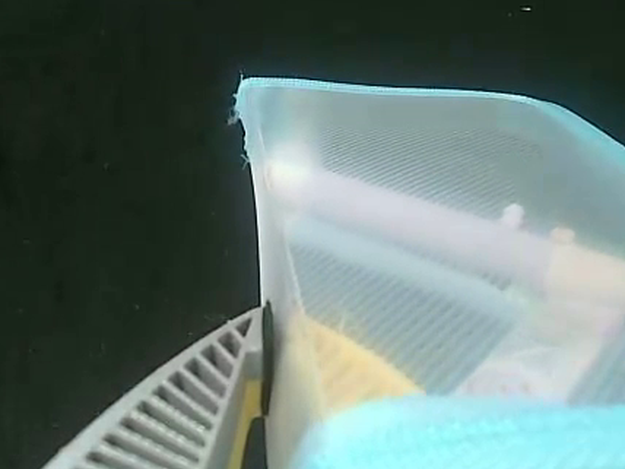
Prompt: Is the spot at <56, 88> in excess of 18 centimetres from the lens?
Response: Yes.

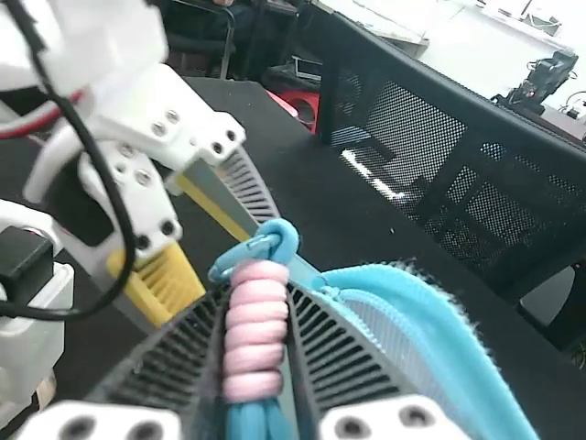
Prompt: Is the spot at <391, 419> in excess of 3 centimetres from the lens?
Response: Yes.

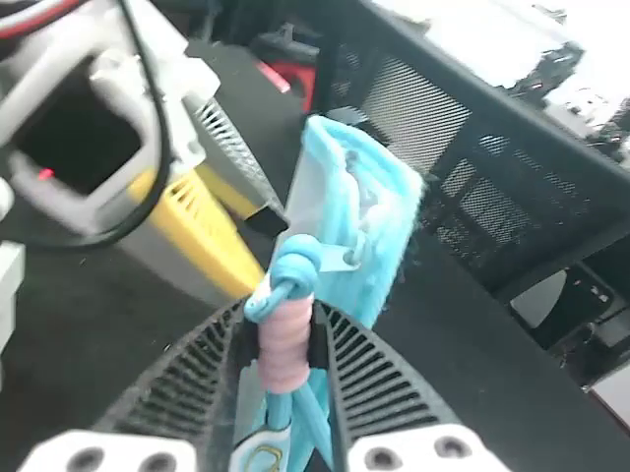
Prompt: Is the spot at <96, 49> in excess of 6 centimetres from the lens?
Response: Yes.

